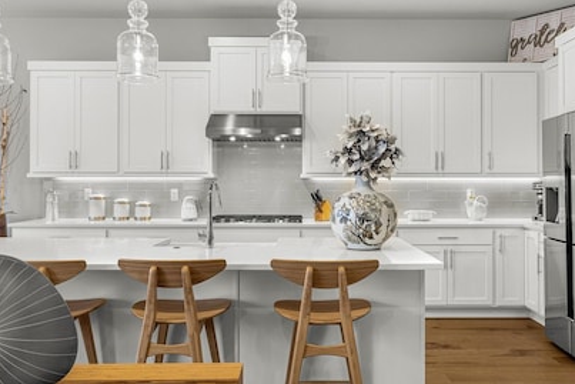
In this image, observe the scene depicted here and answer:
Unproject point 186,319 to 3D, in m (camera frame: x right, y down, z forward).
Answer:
(-0.45, 0.56, 2.33)

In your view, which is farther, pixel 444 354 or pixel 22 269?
pixel 444 354

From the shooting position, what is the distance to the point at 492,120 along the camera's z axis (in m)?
4.94

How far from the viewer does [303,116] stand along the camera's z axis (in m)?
4.96

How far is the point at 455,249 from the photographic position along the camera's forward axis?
477 cm

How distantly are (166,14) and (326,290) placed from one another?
3760mm

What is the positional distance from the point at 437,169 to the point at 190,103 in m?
2.46

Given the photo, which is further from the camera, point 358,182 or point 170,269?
point 358,182

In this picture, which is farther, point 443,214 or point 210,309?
point 443,214

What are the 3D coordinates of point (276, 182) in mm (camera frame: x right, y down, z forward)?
(-112, -103, 5363)

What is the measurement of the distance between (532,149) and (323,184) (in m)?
2.06

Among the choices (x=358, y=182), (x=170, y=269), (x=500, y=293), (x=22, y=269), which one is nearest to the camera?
(x=22, y=269)

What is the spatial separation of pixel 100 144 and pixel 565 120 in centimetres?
404

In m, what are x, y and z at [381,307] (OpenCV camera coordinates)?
(0.47, 0.57, 2.58)

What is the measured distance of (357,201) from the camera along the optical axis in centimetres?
269

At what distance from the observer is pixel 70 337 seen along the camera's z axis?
41.9 inches

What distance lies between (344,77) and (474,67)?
125 centimetres

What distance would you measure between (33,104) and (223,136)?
186 centimetres

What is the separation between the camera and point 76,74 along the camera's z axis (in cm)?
509

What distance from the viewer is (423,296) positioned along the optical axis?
2.57 m

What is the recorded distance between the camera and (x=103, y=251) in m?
2.81

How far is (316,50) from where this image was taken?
530cm

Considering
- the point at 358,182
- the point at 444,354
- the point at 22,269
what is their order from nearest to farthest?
the point at 22,269 → the point at 358,182 → the point at 444,354
